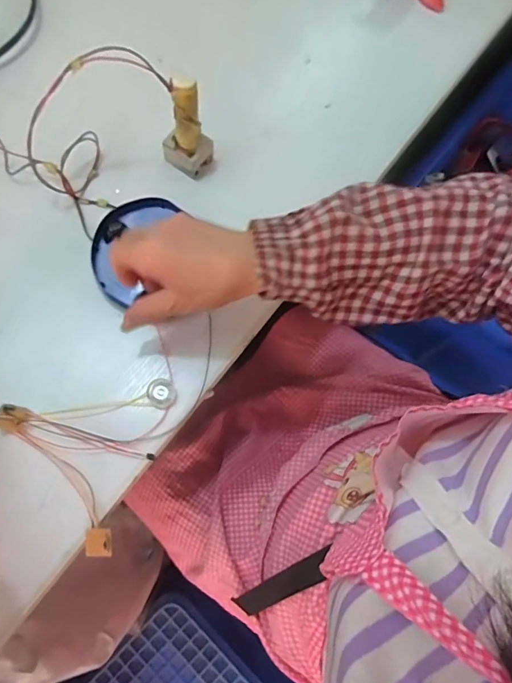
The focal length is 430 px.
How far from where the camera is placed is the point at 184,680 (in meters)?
0.60

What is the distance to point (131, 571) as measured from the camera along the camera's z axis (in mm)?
632

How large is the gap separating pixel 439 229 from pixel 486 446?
0.492 ft

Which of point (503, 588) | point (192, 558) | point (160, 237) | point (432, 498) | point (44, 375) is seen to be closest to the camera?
point (503, 588)

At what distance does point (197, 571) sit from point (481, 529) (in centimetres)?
36.6

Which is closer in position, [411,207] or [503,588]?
[503,588]

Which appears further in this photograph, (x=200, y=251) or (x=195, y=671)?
(x=195, y=671)

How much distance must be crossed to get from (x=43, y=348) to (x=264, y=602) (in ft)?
1.14

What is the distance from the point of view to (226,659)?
0.61m

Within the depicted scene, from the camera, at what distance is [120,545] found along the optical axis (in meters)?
0.65

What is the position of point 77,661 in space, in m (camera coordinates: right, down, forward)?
(-0.226, 0.405, 0.471)

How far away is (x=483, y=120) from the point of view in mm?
802

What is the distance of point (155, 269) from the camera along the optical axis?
0.33m

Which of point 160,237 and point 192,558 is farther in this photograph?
point 192,558

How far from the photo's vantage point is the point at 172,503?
20.22 inches

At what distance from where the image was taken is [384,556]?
0.23m

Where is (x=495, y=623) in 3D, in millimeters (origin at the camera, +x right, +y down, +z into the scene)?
(99, 119, 178)

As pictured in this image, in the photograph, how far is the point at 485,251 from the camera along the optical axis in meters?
0.33

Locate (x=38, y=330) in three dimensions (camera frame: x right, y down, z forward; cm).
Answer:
(-21.7, -0.8, 40.6)

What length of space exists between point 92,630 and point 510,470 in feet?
1.81

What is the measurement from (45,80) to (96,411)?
0.36 meters

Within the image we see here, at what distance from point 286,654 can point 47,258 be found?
494 mm

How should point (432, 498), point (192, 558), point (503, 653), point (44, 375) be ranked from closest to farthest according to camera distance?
point (503, 653) → point (432, 498) → point (44, 375) → point (192, 558)
